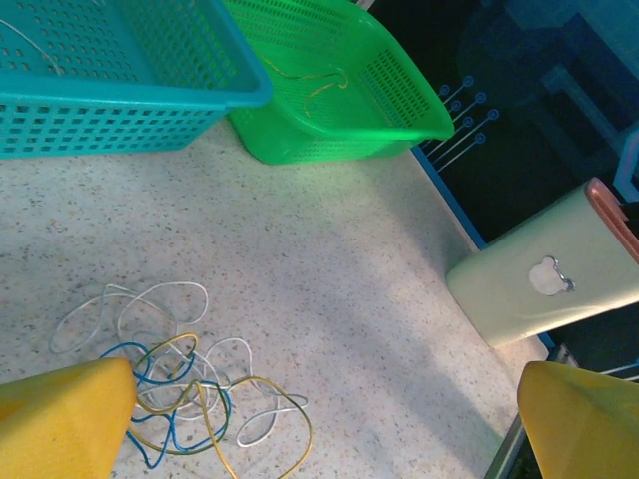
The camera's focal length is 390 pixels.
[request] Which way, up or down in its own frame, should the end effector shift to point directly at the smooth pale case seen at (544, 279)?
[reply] down
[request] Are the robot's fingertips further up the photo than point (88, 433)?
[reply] yes
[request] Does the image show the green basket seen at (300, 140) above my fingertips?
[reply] yes
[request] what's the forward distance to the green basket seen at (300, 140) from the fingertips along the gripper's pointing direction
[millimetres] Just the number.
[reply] 317
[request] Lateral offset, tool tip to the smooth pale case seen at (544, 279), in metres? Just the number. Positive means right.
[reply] +0.252
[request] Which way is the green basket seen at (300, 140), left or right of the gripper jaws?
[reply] left
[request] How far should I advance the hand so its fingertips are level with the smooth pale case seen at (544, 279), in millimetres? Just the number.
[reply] 311
